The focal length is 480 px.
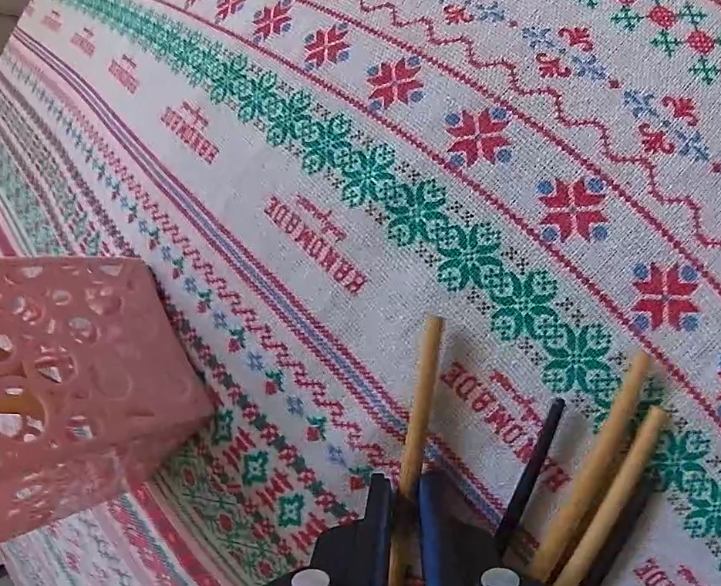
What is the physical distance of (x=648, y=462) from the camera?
91mm

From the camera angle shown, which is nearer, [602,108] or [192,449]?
[602,108]

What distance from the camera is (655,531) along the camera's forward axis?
8.8cm

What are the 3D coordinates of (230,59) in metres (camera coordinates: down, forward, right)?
(-0.085, 0.152, -0.047)

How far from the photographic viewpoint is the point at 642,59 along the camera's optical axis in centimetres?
9.1

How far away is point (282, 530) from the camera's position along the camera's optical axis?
0.463 feet

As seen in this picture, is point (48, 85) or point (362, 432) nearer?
point (362, 432)

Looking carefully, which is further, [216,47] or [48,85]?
[48,85]

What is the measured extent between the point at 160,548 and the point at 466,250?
182mm

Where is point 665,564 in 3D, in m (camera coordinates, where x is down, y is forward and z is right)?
(0.065, 0.086, 0.076)

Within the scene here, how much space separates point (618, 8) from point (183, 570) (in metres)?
0.252

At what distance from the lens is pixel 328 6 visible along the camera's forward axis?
0.439ft

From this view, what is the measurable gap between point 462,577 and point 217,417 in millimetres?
107

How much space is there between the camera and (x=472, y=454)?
0.368 feet

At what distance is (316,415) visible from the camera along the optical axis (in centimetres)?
13.4

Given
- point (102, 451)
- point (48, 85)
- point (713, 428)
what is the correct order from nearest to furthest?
point (713, 428), point (102, 451), point (48, 85)

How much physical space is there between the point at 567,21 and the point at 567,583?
0.461 ft

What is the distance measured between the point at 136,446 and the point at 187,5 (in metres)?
0.175

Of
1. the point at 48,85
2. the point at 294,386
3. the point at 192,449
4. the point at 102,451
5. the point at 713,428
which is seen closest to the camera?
the point at 713,428

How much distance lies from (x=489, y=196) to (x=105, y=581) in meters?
0.281

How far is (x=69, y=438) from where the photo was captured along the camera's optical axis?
104 mm

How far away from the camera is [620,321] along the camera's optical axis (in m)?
0.095

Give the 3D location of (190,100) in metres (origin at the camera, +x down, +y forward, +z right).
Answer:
(-0.074, 0.162, -0.065)
